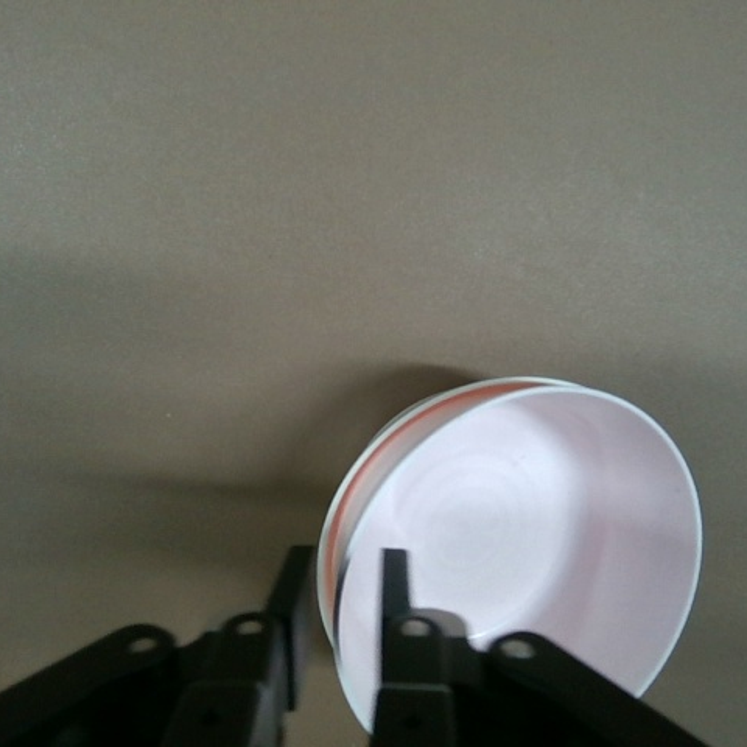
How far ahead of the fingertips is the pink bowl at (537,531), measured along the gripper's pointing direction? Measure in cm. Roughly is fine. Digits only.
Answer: 5
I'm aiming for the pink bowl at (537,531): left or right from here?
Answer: right
